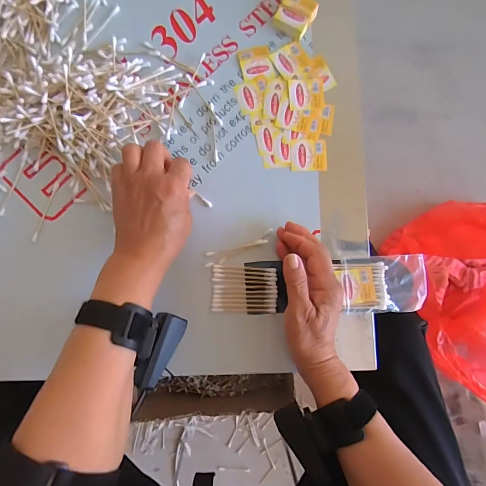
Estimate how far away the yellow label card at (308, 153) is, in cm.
40.1
